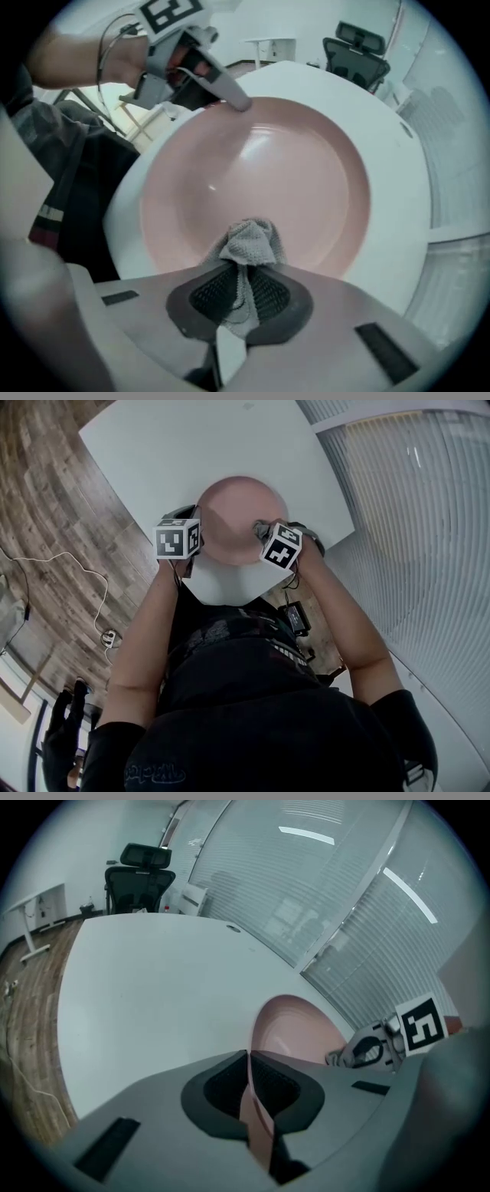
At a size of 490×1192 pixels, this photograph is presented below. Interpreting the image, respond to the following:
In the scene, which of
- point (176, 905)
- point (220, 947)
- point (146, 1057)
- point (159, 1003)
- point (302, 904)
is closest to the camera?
point (146, 1057)

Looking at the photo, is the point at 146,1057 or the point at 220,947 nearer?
the point at 146,1057

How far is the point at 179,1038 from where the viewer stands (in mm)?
109

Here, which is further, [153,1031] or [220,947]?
[220,947]

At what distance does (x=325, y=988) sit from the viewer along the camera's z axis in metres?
0.41

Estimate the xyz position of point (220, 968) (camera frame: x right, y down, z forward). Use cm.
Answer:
(-5.1, -5.4, 22.5)

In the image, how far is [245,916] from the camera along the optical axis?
513mm

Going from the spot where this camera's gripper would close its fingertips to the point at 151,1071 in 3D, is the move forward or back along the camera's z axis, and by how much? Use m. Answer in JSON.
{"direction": "back", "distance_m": 0.035}

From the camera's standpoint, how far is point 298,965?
1.436 ft

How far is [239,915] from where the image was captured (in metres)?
0.53

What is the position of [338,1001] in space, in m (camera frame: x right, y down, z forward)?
(0.368, 0.024, 0.388)

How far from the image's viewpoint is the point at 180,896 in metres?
0.72

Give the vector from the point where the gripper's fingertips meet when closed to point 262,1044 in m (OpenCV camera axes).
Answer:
(0.015, 0.013, 0.039)

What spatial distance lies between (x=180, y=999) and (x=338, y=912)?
1.751 ft

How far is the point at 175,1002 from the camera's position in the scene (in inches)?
5.26

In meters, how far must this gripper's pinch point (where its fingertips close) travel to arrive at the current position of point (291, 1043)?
0.10

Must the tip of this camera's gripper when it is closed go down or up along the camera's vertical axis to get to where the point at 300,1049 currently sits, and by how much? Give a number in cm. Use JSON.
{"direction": "down", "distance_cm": 4.1}

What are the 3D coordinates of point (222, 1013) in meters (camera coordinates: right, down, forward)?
(-0.032, 0.025, 0.157)

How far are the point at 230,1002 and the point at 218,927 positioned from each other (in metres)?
0.34

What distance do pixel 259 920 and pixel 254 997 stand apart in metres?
0.44

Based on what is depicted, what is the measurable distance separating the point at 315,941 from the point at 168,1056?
1.688 ft

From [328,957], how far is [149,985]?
516 millimetres

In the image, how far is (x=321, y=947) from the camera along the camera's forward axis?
1.193 ft

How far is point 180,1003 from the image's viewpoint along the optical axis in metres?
0.14

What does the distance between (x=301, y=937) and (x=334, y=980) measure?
0.21 m

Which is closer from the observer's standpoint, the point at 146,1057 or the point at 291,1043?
the point at 146,1057

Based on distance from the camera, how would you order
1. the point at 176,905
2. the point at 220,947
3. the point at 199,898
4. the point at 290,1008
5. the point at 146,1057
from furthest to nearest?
the point at 176,905
the point at 199,898
the point at 220,947
the point at 290,1008
the point at 146,1057
